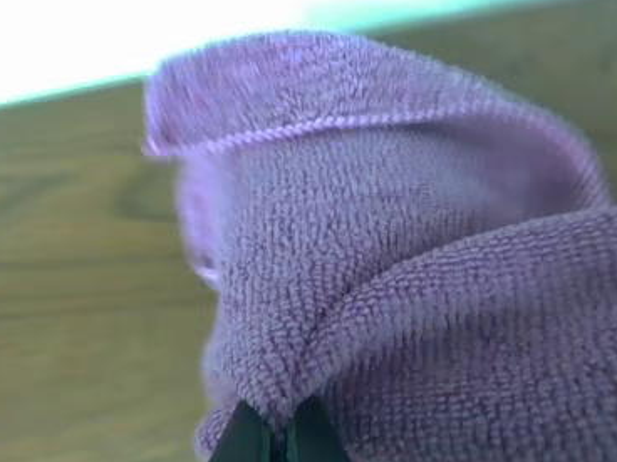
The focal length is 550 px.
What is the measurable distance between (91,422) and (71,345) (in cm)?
4.3

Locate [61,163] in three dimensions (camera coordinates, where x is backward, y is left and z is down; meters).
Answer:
(-0.330, 0.155, -0.042)

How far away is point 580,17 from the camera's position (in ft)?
1.062

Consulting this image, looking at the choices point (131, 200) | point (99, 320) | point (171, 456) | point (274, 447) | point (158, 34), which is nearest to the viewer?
point (274, 447)

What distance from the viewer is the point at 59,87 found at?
35.7 centimetres

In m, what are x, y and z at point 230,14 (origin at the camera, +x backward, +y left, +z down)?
(-0.336, 0.049, -0.134)

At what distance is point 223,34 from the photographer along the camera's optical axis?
347mm

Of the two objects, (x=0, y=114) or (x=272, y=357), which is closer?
(x=272, y=357)

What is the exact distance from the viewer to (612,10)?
32.3cm

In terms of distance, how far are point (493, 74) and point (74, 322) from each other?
0.895 ft

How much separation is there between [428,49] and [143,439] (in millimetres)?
269

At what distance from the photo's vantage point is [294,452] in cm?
7.2

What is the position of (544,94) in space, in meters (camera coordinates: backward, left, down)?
(-0.307, -0.128, -0.074)

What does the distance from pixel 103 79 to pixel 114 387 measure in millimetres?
202

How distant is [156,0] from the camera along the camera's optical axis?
1.064 feet

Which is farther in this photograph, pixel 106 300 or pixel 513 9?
pixel 513 9

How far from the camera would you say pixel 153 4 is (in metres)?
0.325

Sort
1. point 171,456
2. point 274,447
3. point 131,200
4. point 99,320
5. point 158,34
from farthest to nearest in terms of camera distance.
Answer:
1. point 158,34
2. point 131,200
3. point 99,320
4. point 171,456
5. point 274,447

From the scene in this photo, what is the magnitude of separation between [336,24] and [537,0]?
11.9cm

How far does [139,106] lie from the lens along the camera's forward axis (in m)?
0.337

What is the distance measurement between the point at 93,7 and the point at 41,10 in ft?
0.106

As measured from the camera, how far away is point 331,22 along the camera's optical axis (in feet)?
1.140
